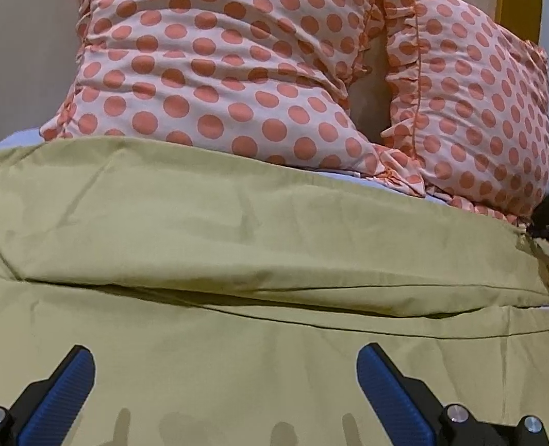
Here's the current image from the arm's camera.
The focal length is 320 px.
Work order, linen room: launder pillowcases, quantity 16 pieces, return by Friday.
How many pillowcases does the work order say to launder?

16 pieces

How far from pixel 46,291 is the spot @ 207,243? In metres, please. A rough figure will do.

0.11 m.

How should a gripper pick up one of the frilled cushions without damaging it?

Pinch a good handful of its soft body gently and avoid tugging on the ruffled trim.

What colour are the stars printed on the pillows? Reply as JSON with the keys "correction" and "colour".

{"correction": "The pillows are printed with dots, not stars.", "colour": "coral orange"}

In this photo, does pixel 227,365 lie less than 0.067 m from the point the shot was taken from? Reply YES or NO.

NO.

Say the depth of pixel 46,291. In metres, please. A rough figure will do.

0.14 m.

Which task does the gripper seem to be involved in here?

It seems to be handling or folding a large piece of khaki cloth on a bed.

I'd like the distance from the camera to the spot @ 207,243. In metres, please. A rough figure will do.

0.20 m.

